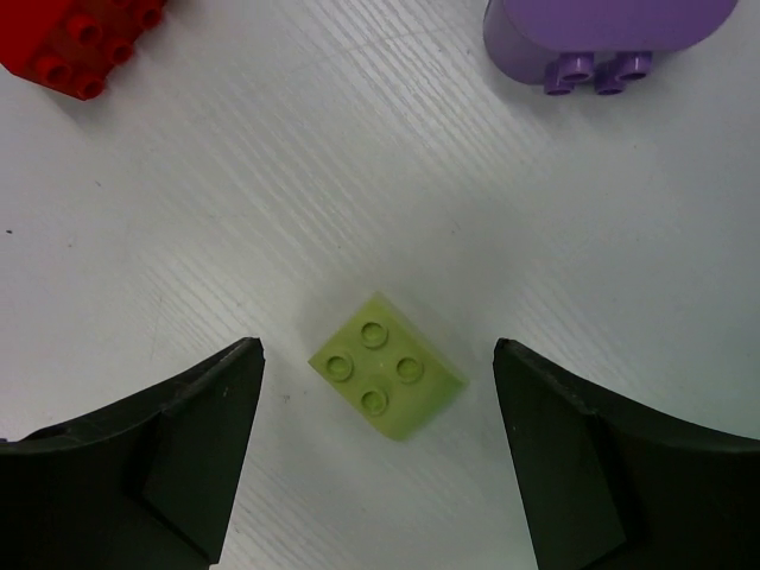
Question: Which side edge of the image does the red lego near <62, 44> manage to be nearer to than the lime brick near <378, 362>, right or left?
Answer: Left.

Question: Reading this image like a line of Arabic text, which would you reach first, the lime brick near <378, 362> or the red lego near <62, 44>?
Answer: The lime brick.

